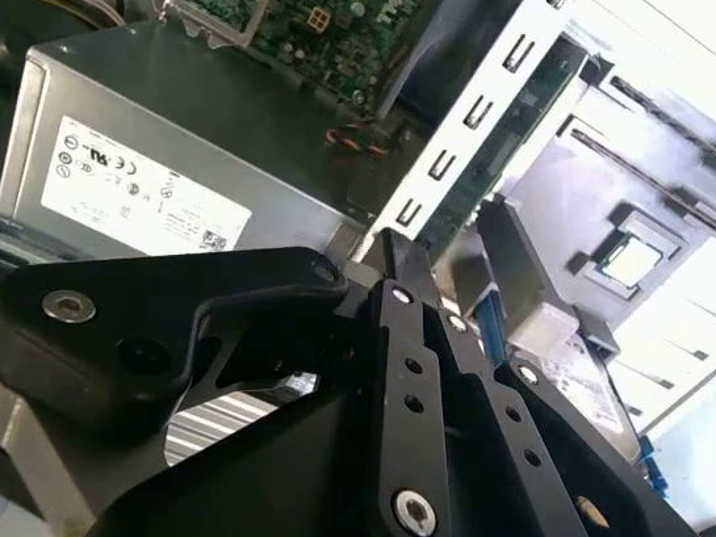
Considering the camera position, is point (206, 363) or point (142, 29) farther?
point (142, 29)

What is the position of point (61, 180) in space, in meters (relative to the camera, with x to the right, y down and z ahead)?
(-0.121, -0.036, 0.215)

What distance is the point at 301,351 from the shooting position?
11.1cm

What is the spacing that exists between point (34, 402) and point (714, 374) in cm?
53.3

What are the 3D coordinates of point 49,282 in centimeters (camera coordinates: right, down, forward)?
(-4.4, 0.2, 7.5)

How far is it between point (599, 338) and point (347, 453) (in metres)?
0.355

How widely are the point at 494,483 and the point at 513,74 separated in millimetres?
138

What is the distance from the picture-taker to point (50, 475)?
0.066 metres

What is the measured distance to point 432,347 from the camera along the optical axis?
115 mm

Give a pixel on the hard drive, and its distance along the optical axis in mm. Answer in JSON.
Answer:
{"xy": [574, 384], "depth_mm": 332}

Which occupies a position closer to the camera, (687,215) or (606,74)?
(606,74)

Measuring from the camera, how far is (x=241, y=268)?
0.320 feet

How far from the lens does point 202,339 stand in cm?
9.1

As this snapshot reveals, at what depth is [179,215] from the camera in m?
0.220

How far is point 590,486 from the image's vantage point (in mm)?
92

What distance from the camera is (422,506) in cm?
6.3

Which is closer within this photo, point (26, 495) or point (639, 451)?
point (26, 495)

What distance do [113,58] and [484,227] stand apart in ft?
0.834
